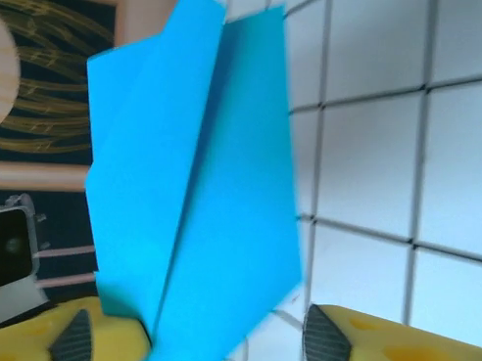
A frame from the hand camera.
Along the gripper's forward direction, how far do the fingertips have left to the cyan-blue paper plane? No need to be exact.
3 in
